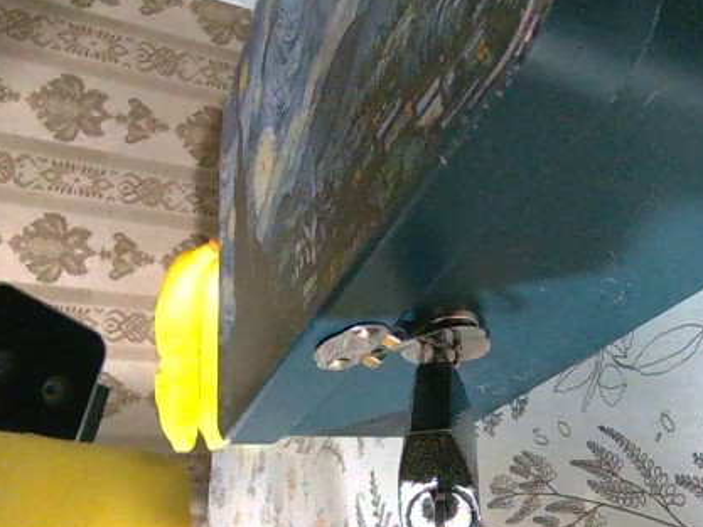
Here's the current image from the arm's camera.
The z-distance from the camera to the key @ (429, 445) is 104 millimetres.
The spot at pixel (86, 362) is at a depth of 205 millimetres.
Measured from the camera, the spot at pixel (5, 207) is 675 millimetres away.
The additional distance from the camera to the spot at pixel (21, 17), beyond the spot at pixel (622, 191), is 612 millimetres.
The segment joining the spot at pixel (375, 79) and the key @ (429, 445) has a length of 60 millimetres.
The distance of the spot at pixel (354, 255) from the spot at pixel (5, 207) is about 658 millimetres.
